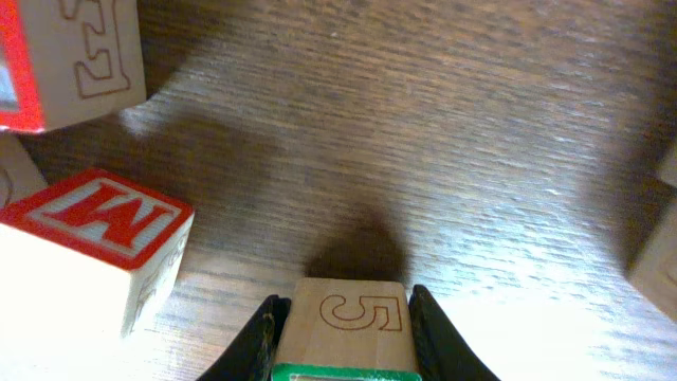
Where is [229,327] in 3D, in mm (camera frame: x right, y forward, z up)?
(-36, 113, -45)

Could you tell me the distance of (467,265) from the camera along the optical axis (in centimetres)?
9.9

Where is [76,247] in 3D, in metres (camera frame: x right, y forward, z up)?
(-0.052, 0.068, -0.011)

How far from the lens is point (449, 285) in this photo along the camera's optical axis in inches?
4.00

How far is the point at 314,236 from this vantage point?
0.098 meters

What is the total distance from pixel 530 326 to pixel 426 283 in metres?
0.037

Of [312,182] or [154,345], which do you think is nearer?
[312,182]

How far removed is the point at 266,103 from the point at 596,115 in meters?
0.079

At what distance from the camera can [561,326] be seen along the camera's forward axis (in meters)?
0.105

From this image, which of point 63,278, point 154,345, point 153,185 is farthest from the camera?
point 154,345

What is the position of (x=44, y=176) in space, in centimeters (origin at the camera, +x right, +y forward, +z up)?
(-8.2, 9.5, 0.4)

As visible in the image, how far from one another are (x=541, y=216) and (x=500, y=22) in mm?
50

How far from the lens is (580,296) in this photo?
0.101m

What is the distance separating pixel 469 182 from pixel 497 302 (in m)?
0.041

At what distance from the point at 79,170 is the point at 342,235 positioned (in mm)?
74

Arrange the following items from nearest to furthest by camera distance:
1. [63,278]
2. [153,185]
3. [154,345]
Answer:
1. [63,278]
2. [153,185]
3. [154,345]

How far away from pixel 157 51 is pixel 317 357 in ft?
0.255

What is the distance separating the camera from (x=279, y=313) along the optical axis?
82mm

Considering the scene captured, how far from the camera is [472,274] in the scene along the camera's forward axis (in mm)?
100

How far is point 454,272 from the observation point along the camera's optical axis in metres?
0.100

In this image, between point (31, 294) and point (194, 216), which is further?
point (194, 216)

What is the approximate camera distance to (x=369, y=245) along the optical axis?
9.8cm
